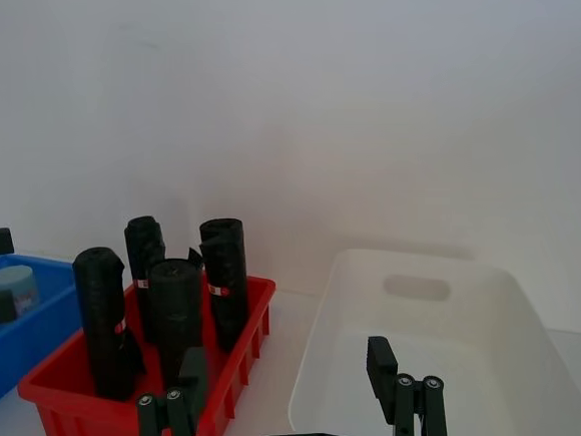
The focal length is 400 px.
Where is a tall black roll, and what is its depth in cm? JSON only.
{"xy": [175, 278], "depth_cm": 32.7}
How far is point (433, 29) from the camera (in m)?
0.439
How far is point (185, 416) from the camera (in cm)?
13.4
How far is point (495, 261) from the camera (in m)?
0.516
